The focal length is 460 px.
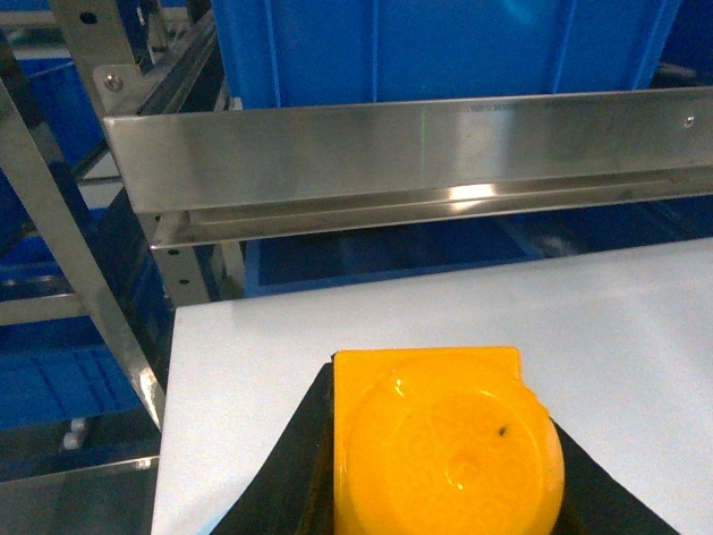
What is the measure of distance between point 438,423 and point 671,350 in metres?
0.426

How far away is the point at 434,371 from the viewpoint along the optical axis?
0.070m

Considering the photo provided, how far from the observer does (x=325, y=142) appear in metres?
0.324

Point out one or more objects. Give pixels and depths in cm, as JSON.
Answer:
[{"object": "yellow block", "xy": [443, 444], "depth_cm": 6.3}]

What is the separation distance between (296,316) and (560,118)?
0.884ft

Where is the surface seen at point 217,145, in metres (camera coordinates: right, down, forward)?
(-0.094, -0.083, 0.315)

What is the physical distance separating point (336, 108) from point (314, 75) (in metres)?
0.025

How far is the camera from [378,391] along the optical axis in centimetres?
7.0

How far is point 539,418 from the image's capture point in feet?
0.216

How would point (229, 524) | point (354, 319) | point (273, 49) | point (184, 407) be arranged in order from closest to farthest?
point (229, 524)
point (273, 49)
point (184, 407)
point (354, 319)

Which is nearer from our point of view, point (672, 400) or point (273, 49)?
point (273, 49)

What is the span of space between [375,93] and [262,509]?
29.8 centimetres

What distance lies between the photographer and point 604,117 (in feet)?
1.147

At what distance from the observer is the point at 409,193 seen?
38.6cm

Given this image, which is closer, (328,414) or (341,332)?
(328,414)

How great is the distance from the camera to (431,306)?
1.387 feet

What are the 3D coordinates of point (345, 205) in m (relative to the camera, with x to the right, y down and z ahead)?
(-0.009, -0.051, 0.377)

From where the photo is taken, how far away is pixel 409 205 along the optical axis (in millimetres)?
389
